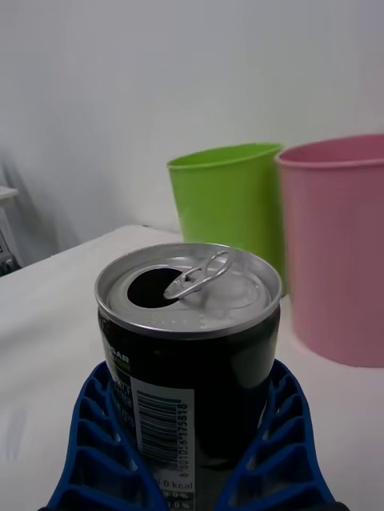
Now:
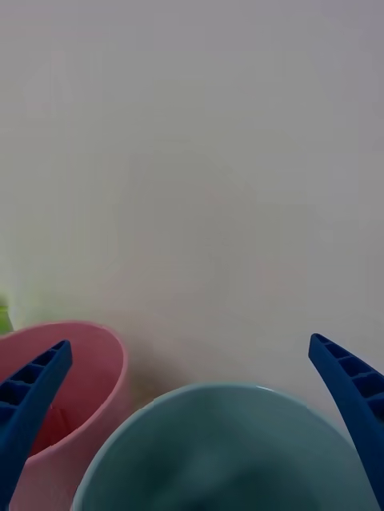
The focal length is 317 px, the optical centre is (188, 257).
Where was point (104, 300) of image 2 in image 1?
[372, 128]
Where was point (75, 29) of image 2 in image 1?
out of view
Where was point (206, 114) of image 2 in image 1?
out of view
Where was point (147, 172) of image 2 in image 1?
out of view
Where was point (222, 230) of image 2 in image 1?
out of view
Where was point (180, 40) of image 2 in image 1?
out of view
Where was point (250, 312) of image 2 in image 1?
out of view
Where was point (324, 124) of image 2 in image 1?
out of view
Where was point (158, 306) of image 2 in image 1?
out of view
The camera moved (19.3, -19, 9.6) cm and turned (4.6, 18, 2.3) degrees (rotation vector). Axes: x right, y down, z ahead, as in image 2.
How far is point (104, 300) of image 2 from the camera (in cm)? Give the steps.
In image 1: (372, 128)
Lens distortion: small
Corrected for the turn = (372, 128) rotated by (-4.6, -18, -2.3) degrees = (249, 165)
Parallax in x = 249 - 104 = 145 px
Pixels from centre = 249 - 188 = 61 px
Depth = (focal length × move right - pixels from centre × move ahead) / parallax = (317 × 19.3 - 61 × 9.6) / 145 = (6118.1 - 585.6) / 145 = 5532.5 / 145 = 38.2 cm
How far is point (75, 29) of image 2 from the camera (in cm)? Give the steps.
In image 1: out of view, so can't triangulate
Estimated depth ≈ 26.0 cm
